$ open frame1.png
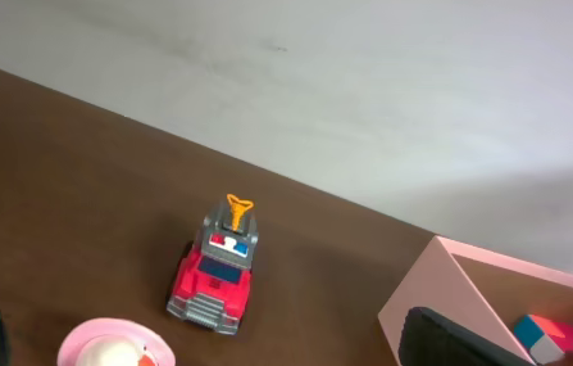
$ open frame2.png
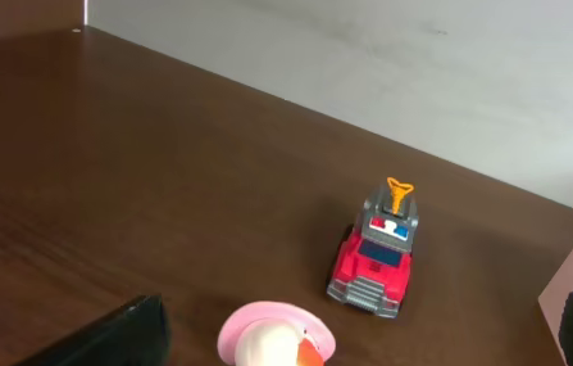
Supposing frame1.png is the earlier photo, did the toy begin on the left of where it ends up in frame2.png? yes
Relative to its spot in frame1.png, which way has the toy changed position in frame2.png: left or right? right
